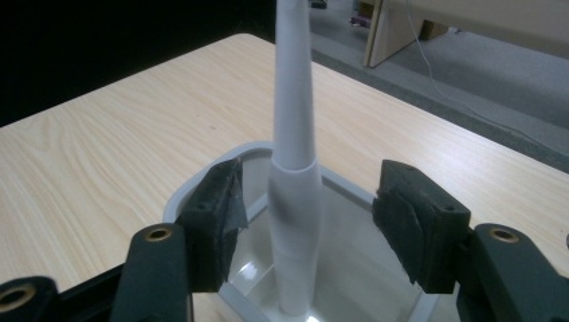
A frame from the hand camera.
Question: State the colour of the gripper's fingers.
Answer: black

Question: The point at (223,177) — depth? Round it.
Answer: 0.09 metres

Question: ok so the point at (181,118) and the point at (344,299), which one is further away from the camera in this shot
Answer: The point at (181,118)

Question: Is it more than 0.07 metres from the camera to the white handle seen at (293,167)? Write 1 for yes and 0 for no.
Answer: 1

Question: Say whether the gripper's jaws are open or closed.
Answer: open

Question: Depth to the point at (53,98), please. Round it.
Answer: 0.61 metres

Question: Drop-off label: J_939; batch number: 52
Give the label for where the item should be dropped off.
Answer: The drop-off label is J_939.

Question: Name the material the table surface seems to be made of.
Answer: light wood or wood laminate

